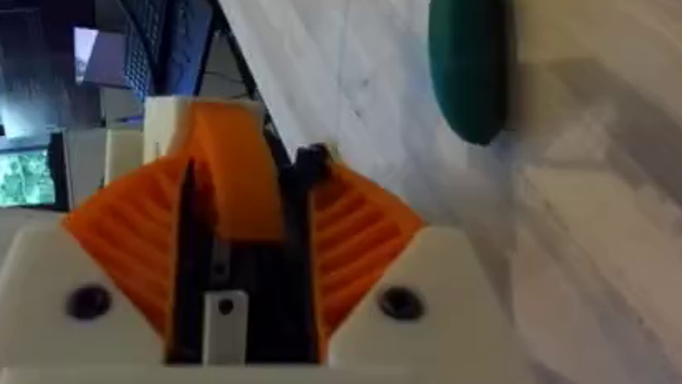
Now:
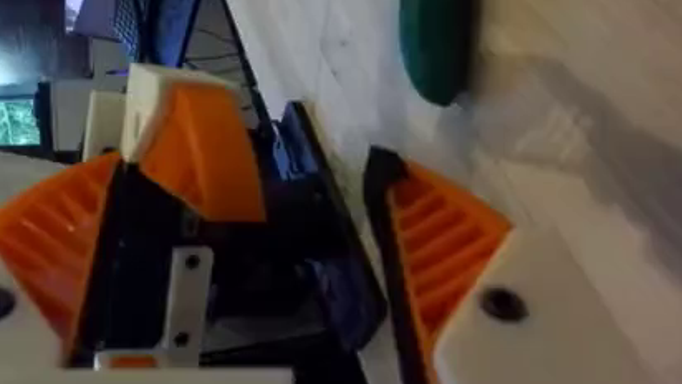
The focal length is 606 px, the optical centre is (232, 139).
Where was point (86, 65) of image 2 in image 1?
[98, 114]
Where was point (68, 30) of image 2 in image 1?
[79, 80]
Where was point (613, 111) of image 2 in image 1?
[677, 142]
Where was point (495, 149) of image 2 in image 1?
[544, 186]
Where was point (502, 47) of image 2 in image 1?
[542, 78]
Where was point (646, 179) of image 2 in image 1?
out of view
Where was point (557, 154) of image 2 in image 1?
[615, 190]
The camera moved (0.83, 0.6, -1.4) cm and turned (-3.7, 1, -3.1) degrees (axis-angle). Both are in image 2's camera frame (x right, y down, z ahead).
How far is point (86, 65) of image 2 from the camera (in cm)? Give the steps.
Same point in image 1: (98, 114)
Lens distortion: small
Corrected for the turn = (98, 114) rotated by (3.7, -1, 3.1) degrees = (89, 67)
Shift in x = 89 - 86 = 3 px, too small to triangulate
Estimated depth ≈ 216.9 cm
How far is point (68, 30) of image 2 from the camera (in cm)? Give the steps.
Same point in image 1: (79, 80)
Lens distortion: small
Corrected for the turn = (79, 80) rotated by (3.7, -1, 3.1) degrees = (71, 31)
Shift in x = 71 - 68 = 3 px, too small to triangulate
Estimated depth ≈ 202.6 cm
